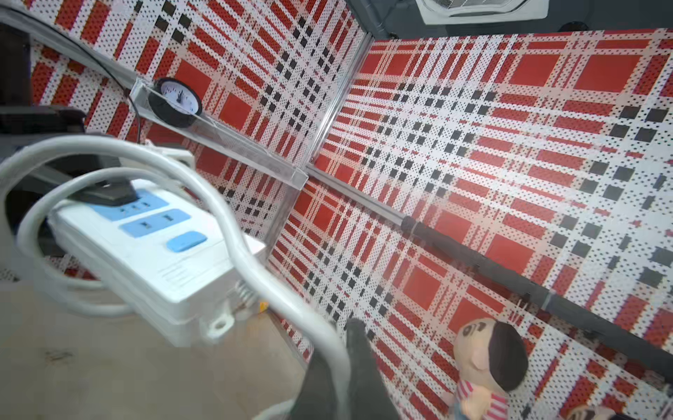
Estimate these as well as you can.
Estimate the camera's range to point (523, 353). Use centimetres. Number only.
36.8
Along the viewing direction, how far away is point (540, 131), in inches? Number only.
19.0
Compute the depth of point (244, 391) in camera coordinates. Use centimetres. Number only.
48.9
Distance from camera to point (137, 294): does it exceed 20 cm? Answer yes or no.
No.
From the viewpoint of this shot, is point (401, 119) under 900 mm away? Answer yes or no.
Yes.
